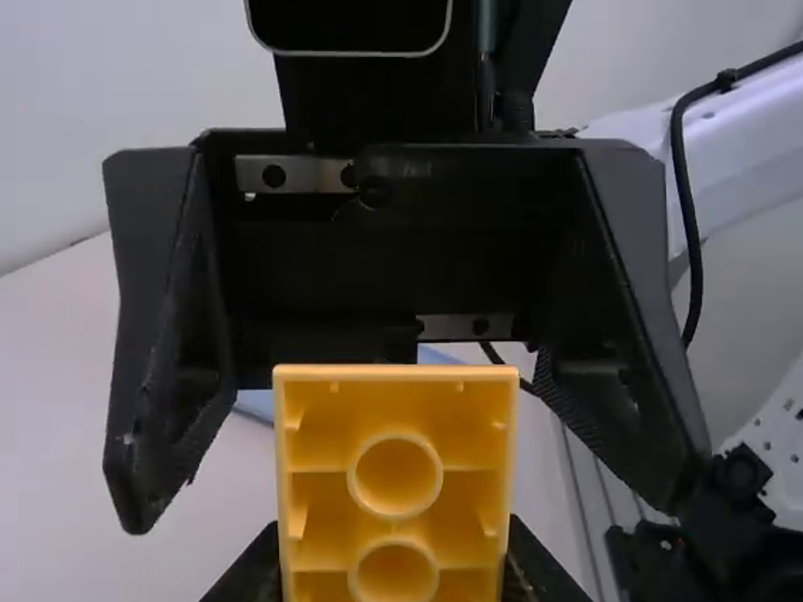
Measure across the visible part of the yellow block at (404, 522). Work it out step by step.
Real span ≈ 3.2 cm
Opposite edges: (279, 522), (508, 522)
Span in the image = 508 - 279 = 229 px
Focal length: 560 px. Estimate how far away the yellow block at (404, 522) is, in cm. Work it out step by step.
Distance from the camera = focal length × real span / span in the image = 560 × 3.2 / 229 = 7.8 cm
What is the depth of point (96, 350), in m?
0.55
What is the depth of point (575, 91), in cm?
90.6
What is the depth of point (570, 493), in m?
0.63
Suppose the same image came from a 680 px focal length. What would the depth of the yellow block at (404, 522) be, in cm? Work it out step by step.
Distance from the camera = focal length × real span / span in the image = 680 × 3.2 / 229 = 9.5 cm
